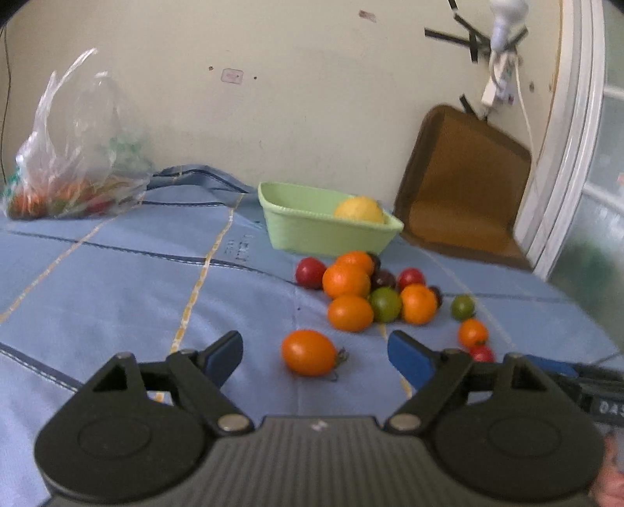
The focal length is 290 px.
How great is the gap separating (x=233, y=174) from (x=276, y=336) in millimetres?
358

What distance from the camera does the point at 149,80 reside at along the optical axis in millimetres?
342

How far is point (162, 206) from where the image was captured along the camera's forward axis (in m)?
0.365

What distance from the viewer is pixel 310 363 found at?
164 millimetres

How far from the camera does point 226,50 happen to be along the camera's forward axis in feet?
1.153

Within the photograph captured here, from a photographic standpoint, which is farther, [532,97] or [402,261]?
[532,97]

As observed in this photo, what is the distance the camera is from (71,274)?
187 mm

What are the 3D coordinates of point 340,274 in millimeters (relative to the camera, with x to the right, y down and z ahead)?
(16, 5, 233)

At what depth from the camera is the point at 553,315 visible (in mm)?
339

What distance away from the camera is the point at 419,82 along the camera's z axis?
0.435 meters

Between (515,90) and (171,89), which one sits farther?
(515,90)

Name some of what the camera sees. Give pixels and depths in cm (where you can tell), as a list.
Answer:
- lone orange tomato [310,352]: 16.5 cm
- pale green basin [312,234]: 30.7 cm
- blue cloth [117,281]: 20.1 cm
- large yellow citrus fruit [359,210]: 34.6 cm
- clear plastic bag [74,156]

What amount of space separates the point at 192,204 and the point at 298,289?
235 mm

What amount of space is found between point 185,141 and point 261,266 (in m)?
0.299

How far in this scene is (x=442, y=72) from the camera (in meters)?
0.429

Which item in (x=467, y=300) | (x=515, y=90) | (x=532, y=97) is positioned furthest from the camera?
(x=532, y=97)

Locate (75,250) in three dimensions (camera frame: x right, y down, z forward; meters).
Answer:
(-0.247, -0.018, 0.217)

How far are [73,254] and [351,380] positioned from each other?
0.913 feet
